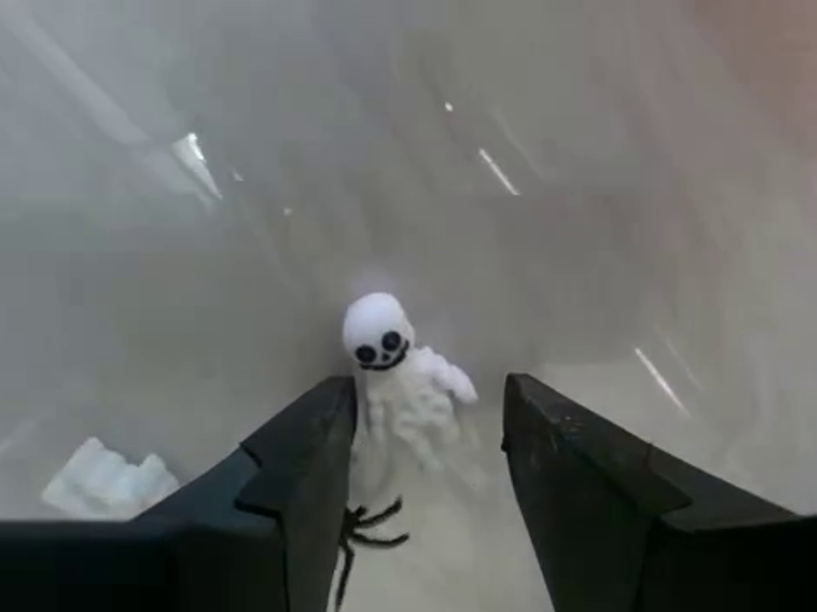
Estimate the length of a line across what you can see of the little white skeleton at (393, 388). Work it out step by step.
Real size ≈ 1.7 cm
Opposite edges: (367, 413), (433, 352)
Size in pixels = √((433 - 367)² + (413 - 352)²) = 90 px
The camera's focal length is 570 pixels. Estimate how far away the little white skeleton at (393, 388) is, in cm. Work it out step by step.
Depth = focal length · real size / size in pixels = 570 · 1.7 / 90 = 10.8 cm
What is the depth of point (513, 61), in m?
0.088
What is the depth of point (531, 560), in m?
0.124
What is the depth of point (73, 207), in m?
0.090
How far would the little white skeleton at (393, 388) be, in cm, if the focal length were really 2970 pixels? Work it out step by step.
Depth = focal length · real size / size in pixels = 2970 · 1.7 / 90 = 56.1 cm
